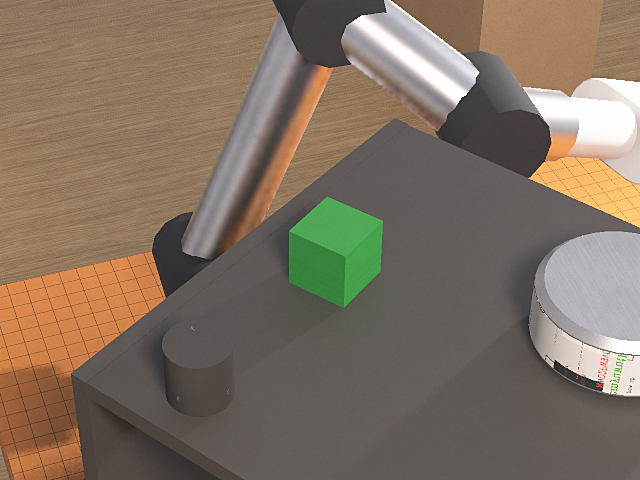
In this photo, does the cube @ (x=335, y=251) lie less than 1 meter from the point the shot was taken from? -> Yes
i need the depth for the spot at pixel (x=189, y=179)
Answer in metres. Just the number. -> 2.86
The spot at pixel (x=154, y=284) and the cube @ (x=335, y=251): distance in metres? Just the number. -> 0.65
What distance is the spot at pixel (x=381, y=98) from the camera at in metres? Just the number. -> 3.08
